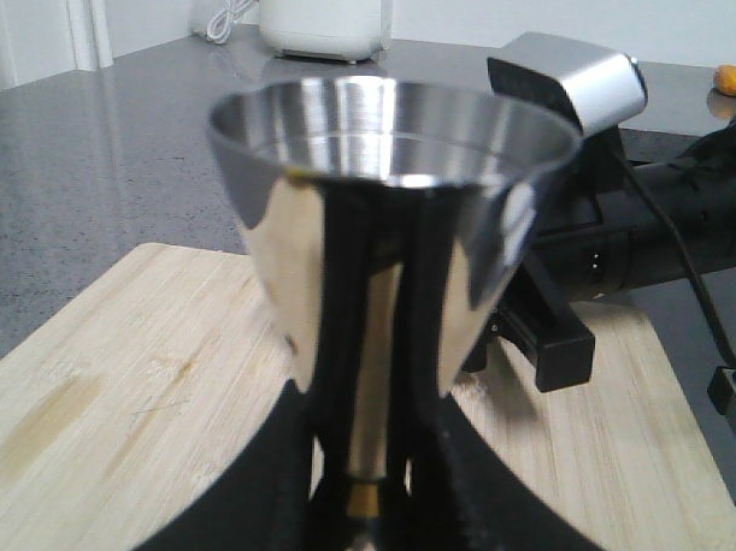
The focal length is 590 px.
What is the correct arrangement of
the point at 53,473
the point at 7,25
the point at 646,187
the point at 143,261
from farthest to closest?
the point at 7,25
the point at 143,261
the point at 646,187
the point at 53,473

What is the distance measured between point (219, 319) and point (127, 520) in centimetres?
10.9

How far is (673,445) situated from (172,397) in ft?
0.625

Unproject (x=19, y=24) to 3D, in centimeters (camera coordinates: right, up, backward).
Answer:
(-40.1, 28.9, -68.0)

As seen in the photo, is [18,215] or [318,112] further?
[18,215]

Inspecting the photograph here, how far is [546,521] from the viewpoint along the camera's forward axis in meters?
0.069

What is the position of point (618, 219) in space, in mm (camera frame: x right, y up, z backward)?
(103, 23, -245)

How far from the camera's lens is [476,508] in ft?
0.231

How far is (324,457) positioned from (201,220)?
0.348 m

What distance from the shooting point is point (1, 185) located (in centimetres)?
44.0

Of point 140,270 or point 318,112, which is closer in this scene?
point 318,112

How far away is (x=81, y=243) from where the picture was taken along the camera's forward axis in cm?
37.1

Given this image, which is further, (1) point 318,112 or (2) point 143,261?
(2) point 143,261

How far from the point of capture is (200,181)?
47.6 cm

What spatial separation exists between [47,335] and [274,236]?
22.9 cm

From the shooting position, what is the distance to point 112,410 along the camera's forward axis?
0.225m

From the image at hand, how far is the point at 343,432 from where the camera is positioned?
8.9 cm

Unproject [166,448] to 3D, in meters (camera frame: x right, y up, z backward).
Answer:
(-0.070, -0.060, -0.210)

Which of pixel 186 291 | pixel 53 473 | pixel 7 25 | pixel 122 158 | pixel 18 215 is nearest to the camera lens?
pixel 53 473

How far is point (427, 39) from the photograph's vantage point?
123.2 centimetres

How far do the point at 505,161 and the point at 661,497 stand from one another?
0.515 feet

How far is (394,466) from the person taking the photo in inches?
3.42

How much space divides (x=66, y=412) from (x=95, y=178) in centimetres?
29.3
